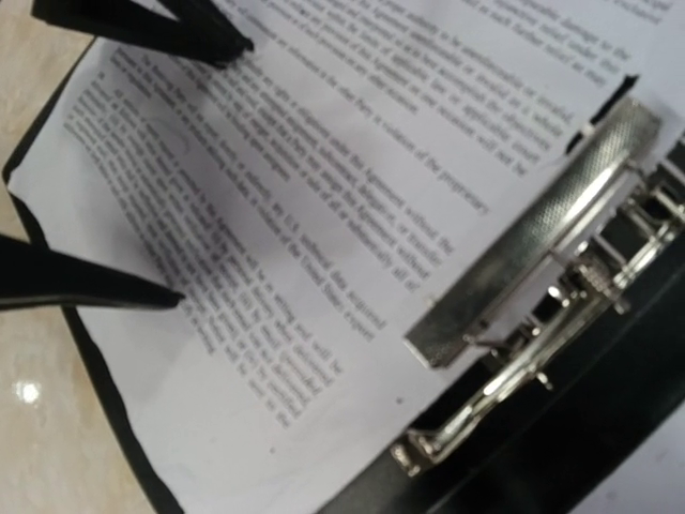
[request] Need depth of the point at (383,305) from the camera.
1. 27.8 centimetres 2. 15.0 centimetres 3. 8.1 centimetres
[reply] 2
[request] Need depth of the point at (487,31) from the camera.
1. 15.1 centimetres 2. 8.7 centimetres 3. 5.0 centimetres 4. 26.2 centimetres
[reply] 1
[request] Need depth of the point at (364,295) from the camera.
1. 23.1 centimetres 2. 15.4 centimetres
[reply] 2
